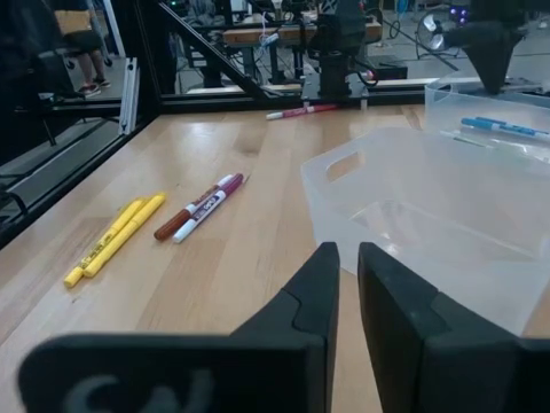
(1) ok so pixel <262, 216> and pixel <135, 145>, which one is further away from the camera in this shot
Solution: Pixel <135, 145>
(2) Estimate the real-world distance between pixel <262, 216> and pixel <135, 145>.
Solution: 13.9 inches
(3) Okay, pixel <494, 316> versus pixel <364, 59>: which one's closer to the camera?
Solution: Pixel <494, 316>
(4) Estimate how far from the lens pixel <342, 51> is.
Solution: 25.8 inches
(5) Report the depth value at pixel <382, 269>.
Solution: 3.3 inches
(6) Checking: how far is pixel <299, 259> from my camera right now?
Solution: 13.4 inches
